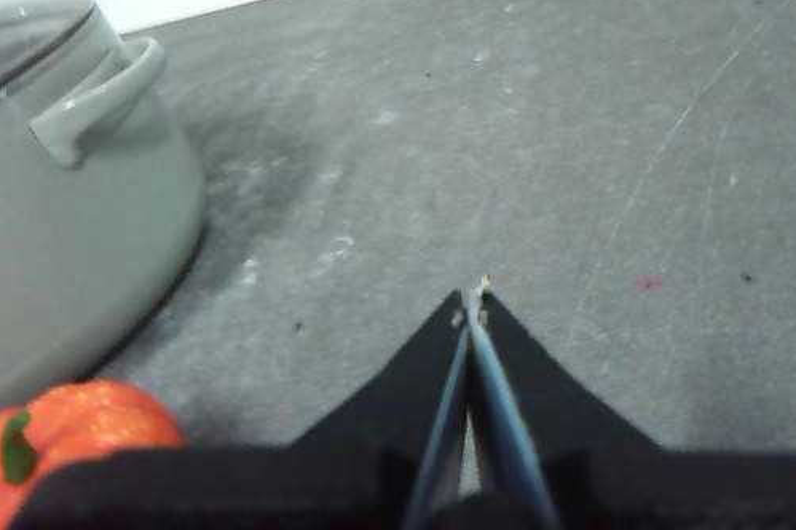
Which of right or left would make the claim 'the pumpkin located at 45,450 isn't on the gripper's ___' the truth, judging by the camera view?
Right.
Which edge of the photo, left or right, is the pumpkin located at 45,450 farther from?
Right.
